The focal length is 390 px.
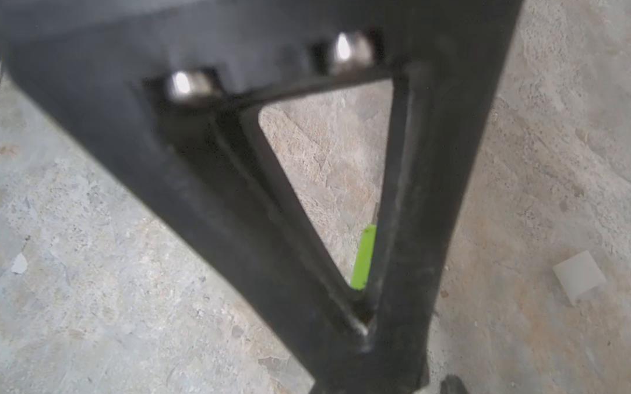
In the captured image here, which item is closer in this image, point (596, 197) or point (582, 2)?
point (596, 197)

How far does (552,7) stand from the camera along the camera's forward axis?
0.793 ft

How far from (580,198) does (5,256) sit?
0.939 feet

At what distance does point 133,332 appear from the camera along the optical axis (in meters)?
0.194

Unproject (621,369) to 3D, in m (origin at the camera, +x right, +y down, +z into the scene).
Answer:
(0.144, 0.076, 0.167)

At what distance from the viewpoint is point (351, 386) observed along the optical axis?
0.257 ft

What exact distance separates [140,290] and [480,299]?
159mm

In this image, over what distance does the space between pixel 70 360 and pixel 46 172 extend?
0.088 meters

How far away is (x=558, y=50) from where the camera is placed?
0.752 feet

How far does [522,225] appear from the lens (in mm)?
193

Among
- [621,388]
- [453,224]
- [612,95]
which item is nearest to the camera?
[453,224]

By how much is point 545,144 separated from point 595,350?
0.104m

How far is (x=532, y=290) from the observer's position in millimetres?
182

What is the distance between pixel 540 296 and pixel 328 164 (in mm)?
126

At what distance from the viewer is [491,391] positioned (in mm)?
170

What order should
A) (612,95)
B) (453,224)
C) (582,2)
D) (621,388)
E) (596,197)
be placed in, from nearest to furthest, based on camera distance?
(453,224) < (621,388) < (596,197) < (612,95) < (582,2)

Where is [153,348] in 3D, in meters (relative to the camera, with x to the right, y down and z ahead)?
(-0.067, 0.060, 0.190)

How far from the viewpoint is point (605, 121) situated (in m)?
0.210

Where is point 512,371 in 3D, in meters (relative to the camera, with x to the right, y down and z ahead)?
(0.091, 0.074, 0.172)

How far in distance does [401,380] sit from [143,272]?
0.156 m

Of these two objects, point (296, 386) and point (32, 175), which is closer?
point (296, 386)

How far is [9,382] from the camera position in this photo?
0.192 metres

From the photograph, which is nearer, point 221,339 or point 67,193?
point 221,339
